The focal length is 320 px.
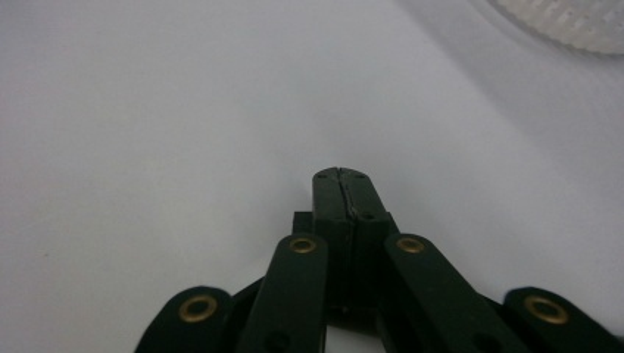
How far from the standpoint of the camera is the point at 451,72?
0.495ft

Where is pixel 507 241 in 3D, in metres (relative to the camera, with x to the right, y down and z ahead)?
(0.074, 0.025, 0.120)

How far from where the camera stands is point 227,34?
155mm

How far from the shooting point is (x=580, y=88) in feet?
0.492

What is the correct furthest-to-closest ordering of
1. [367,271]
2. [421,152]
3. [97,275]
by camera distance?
[421,152], [97,275], [367,271]

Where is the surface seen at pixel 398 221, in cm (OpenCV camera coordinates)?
(3.3, 1.7, 12.1)

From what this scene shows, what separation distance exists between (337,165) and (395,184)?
0.079 ft

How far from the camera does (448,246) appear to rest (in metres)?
0.118

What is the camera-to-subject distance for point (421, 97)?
14.5cm

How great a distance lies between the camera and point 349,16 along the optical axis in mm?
162

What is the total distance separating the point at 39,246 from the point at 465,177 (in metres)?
0.162

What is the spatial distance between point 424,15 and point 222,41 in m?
0.104

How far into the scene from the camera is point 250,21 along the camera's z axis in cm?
15.9

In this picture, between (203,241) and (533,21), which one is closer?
(203,241)

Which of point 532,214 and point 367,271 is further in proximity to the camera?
point 532,214

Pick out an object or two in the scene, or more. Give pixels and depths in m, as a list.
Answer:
- white cover (580, 18): 0.140 m

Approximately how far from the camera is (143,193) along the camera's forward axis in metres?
0.122

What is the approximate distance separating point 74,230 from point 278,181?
0.250ft
